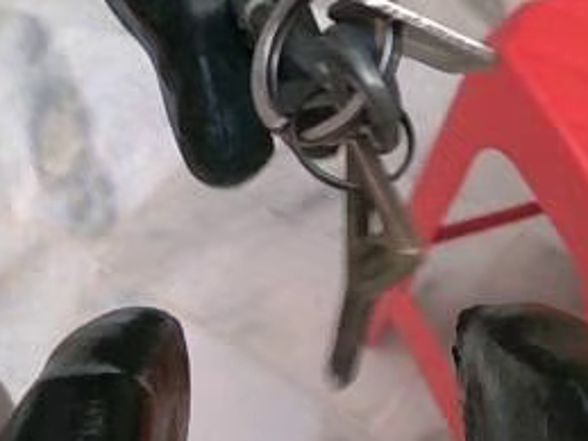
[request] Between the surface at [73, 46] and the surface at [114, 217], which is further from where the shot was taken?
[reply] the surface at [73, 46]
[request] What is the depth value of the surface at [257, 76]?
[reply] 14.2 cm
[request] Which is further into the scene, the surface at [546, 105] or the surface at [155, 5]?
[reply] the surface at [546, 105]
[request] If I'm looking through this camera, how far away is the surface at [577, 392]?
[reply] 7.1 cm
